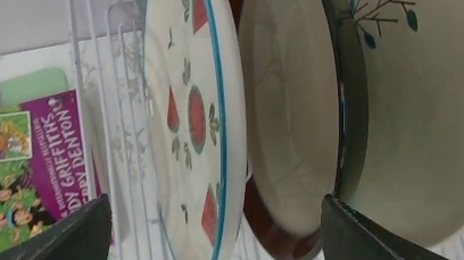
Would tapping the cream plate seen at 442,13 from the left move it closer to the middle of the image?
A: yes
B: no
B
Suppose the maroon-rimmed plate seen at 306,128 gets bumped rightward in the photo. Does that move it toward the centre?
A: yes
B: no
B
